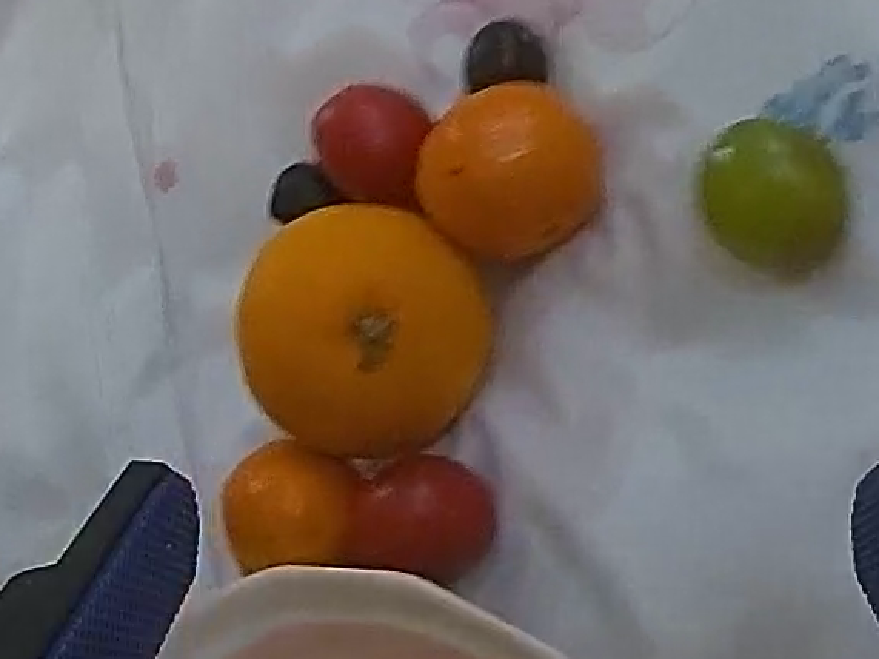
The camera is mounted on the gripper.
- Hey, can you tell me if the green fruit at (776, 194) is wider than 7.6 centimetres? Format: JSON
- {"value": false}
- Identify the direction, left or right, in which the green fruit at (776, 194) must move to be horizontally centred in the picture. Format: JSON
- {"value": "left"}
